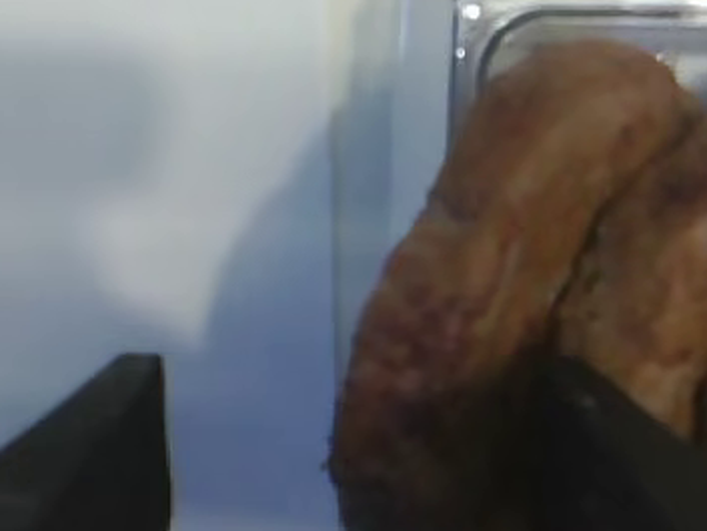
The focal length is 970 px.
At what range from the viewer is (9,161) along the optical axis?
179mm

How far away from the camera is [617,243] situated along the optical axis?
121 mm

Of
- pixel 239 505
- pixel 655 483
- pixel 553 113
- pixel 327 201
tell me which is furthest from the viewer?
pixel 239 505

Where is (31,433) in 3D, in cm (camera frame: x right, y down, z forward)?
(-3.1, 1.6, 9.6)

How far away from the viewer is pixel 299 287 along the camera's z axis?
0.18 meters

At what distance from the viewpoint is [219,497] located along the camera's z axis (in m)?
0.20

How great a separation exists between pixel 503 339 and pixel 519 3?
0.07 meters

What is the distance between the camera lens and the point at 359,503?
0.398 feet

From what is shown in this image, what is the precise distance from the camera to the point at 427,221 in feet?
0.38

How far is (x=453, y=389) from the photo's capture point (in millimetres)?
114

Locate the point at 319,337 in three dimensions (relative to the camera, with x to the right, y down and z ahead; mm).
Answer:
(-7, 14, 188)

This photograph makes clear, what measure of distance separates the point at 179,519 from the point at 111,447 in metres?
0.11

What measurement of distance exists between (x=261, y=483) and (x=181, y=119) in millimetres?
75

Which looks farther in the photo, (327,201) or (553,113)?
(327,201)

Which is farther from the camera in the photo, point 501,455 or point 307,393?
point 307,393

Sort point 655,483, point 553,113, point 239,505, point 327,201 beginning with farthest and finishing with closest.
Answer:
point 239,505 > point 327,201 > point 553,113 > point 655,483

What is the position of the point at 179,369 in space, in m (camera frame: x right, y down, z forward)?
(-0.034, 0.020, 0.191)

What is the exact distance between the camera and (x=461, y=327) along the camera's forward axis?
111mm

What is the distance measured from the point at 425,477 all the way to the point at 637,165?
48mm

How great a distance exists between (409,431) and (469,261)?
0.070 ft

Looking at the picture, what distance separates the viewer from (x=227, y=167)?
17.8 centimetres

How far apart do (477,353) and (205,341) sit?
0.09m
